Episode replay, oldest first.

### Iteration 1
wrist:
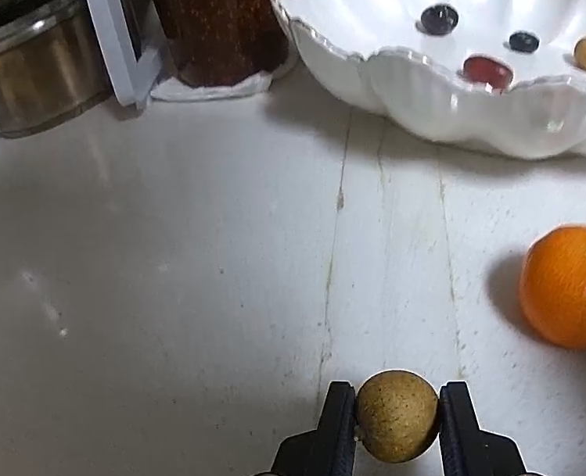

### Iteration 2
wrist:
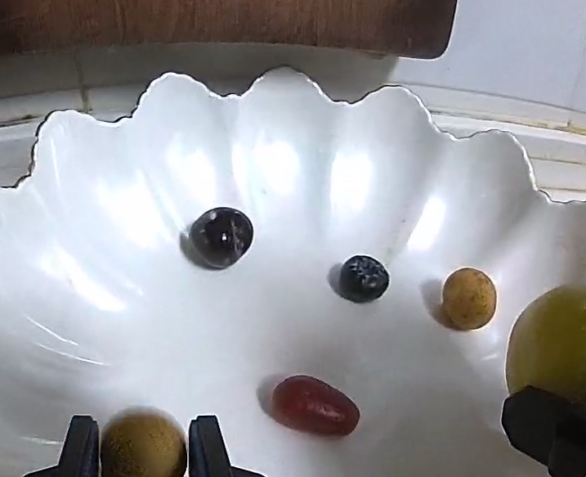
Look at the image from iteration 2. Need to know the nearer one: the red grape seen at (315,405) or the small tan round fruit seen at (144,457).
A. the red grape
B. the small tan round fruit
B
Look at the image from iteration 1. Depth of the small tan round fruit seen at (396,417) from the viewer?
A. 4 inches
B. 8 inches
A
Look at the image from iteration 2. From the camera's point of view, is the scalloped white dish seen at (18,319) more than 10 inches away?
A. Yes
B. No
B
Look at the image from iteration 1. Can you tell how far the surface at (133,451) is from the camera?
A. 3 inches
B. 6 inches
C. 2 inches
B
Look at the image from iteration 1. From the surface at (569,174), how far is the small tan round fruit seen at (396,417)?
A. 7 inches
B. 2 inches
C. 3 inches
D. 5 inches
A
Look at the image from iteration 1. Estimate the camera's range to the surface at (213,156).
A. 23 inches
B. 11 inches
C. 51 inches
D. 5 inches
B
